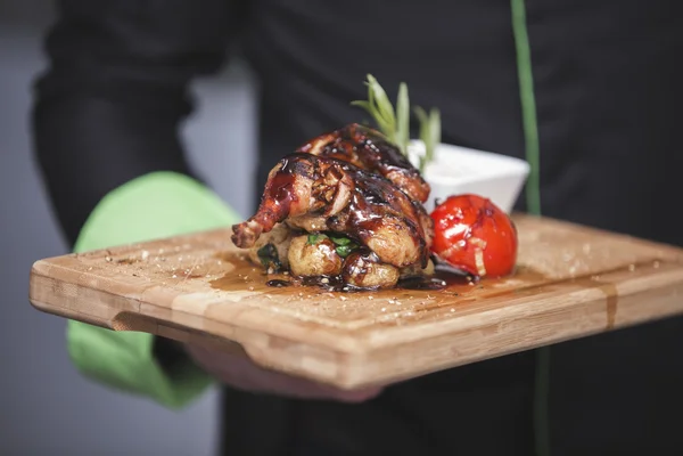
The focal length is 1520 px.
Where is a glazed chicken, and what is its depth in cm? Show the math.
Location: (342, 211)
Opposite edges: (232, 227), (426, 213)
Span in pixels = √((426 − 232)² + (227 − 213)²) = 195 px
Physical span ≈ 10.6 cm
Depth = focal length × physical span / span in pixels = 1520 × 10.6 / 195 = 82.6 cm
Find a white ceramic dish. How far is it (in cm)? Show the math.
Location: (471, 173)
Opposite edges: (410, 160), (524, 184)
Span in pixels = √((524 − 410)² + (184 − 160)²) = 116 px
Physical span ≈ 7.6 cm
Depth = focal length × physical span / span in pixels = 1520 × 7.6 / 116 = 99.6 cm
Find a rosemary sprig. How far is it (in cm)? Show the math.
Location: (401, 119)
Opposite edges: (364, 83), (435, 147)
Span in pixels = √((435 − 364)² + (147 − 83)²) = 96 px
Physical span ≈ 5.9 cm
Depth = focal length × physical span / span in pixels = 1520 × 5.9 / 96 = 93.4 cm
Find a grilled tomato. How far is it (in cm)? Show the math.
Location: (474, 236)
Opposite edges: (436, 206), (513, 267)
Span in pixels = √((513 − 436)² + (267 − 206)²) = 98 px
Physical span ≈ 5.7 cm
Depth = focal length × physical span / span in pixels = 1520 × 5.7 / 98 = 88.4 cm
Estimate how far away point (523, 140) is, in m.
1.053
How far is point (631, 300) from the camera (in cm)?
88.3
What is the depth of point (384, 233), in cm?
82.7
